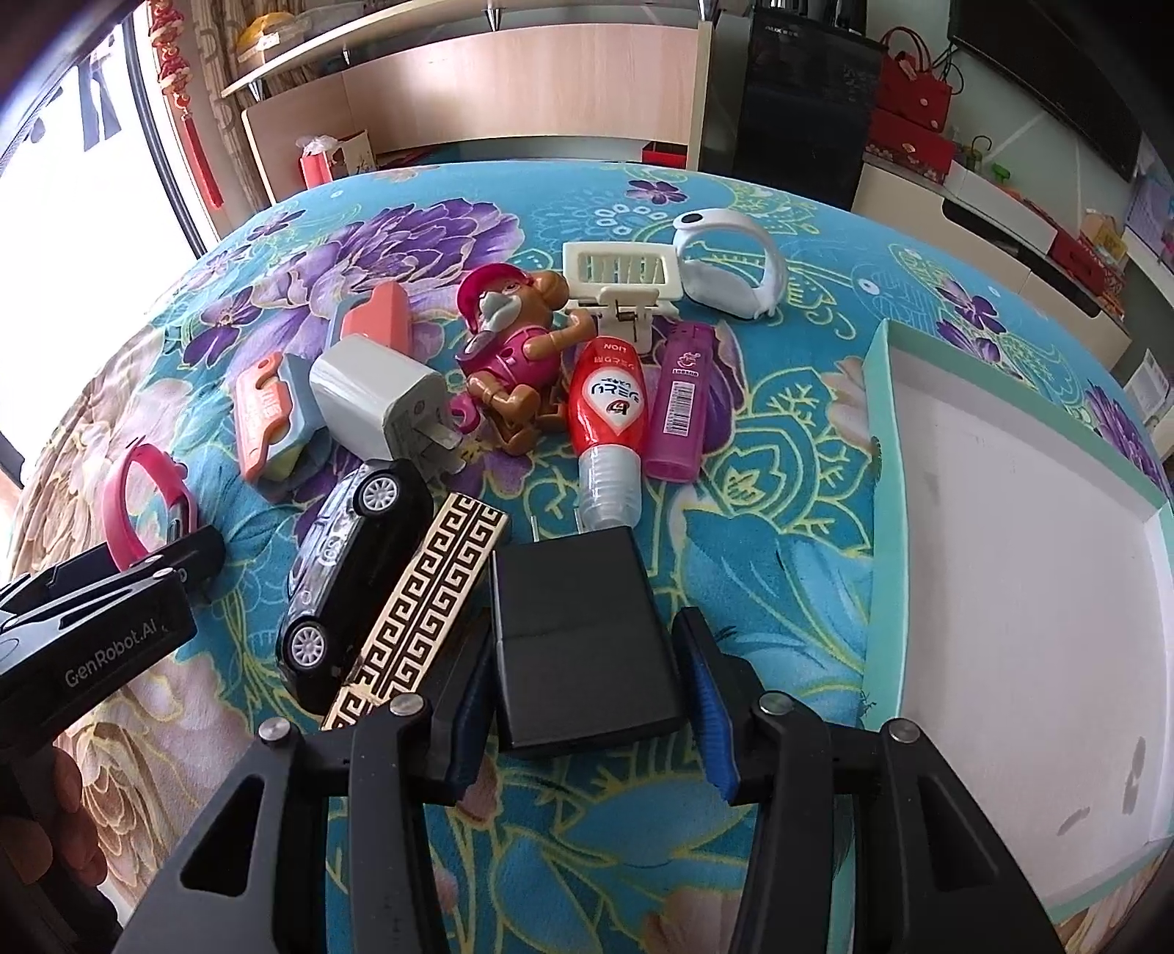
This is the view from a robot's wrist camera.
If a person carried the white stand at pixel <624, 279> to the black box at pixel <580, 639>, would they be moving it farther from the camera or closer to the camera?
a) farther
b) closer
b
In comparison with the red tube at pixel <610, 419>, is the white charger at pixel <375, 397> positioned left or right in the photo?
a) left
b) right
a
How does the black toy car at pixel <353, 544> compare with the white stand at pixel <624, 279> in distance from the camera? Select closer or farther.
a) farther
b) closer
b
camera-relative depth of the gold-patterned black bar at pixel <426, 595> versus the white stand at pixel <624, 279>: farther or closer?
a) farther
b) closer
b
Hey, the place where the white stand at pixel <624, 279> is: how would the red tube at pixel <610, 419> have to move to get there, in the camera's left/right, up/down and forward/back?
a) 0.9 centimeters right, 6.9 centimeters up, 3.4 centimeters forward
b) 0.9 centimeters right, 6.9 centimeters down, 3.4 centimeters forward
a
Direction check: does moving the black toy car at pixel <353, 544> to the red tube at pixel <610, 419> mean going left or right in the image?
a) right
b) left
a
